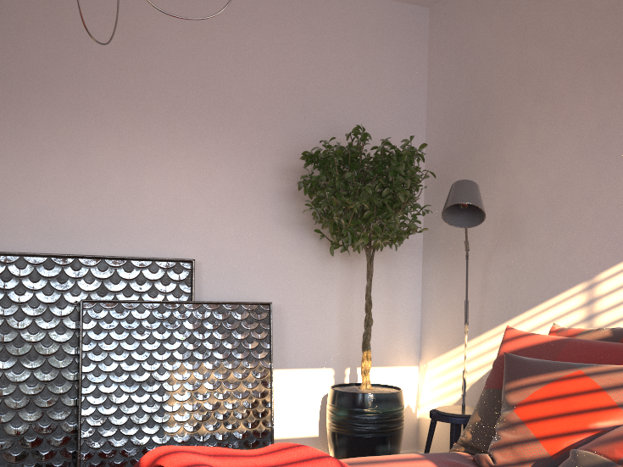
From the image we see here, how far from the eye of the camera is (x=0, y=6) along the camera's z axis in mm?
3917

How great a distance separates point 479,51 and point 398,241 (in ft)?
3.96

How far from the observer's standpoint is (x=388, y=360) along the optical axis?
15.3 feet

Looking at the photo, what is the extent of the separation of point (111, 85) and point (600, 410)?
299 centimetres

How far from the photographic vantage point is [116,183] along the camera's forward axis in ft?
13.4

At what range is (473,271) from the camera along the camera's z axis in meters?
4.25

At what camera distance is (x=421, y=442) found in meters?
4.66

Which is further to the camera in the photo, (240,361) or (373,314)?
(373,314)

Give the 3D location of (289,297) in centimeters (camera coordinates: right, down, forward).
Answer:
(-13, 38, 443)

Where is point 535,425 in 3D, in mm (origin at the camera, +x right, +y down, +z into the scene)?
(729, 623, 2391)

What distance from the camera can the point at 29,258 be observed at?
382cm

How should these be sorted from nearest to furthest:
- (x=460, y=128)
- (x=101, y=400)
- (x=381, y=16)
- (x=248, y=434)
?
1. (x=101, y=400)
2. (x=248, y=434)
3. (x=460, y=128)
4. (x=381, y=16)

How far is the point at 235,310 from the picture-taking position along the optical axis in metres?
4.13

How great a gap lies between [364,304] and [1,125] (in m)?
2.25

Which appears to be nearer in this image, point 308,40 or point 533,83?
point 533,83

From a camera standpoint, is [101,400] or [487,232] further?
[487,232]

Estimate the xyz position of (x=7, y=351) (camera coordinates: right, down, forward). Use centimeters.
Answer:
(-151, 58, 374)

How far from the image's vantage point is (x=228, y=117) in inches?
171

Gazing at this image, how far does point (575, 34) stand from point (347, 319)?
6.71ft

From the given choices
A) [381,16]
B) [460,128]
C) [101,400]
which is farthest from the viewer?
[381,16]

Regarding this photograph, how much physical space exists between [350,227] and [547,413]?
6.06 ft

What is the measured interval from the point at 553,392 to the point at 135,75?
2.81 m

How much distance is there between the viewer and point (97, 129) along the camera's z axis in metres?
4.07
